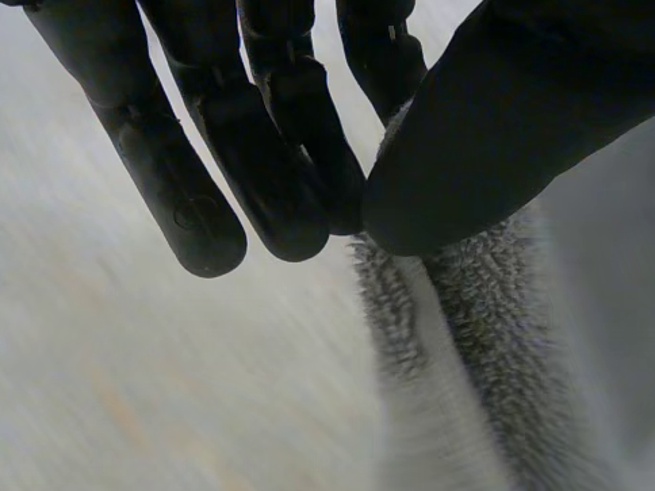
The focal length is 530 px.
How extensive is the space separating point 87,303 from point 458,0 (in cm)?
70.2

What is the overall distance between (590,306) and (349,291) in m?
0.28

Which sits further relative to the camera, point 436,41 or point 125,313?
point 436,41

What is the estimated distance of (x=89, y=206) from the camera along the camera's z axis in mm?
676

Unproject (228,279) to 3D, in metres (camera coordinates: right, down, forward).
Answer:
(-0.115, 0.040, 0.624)

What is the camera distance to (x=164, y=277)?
629mm

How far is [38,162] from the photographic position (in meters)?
0.70

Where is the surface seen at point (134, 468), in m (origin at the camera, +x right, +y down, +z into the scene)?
(-0.193, 0.224, 0.530)

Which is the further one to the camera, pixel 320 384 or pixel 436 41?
pixel 436 41

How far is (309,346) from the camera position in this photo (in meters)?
0.58

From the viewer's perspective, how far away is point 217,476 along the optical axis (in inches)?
20.64

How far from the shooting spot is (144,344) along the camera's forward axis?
0.59 metres

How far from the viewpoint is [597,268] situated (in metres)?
0.62

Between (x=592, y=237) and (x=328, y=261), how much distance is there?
1.082 ft

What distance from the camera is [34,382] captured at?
57.5 centimetres

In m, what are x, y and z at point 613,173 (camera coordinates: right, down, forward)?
(0.380, -0.095, 0.688)

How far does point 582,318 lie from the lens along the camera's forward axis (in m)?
0.60

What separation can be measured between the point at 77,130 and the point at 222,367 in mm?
391

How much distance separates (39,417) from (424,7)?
0.77 metres

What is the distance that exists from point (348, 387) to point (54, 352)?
1.064 feet
